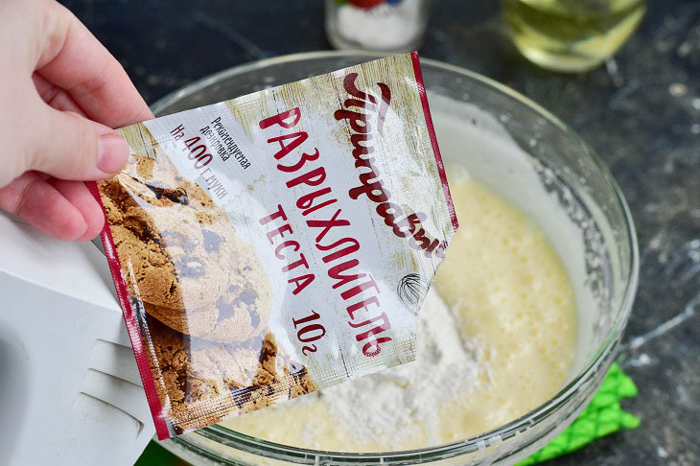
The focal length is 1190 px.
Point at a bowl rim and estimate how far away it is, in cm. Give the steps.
Location: (480, 437)
Endpoints: (342, 50), (496, 441)
Span in the image = sqrt((496 - 342)^2 + (441 - 50)^2) = 420 px
Physical span: about 20.0 cm
Distance from the camera = focal length * physical span / span in the image = 1190 * 20.0 / 420 = 56.7 cm
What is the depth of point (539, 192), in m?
0.743
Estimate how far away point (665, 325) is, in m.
0.740
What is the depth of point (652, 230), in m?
0.786
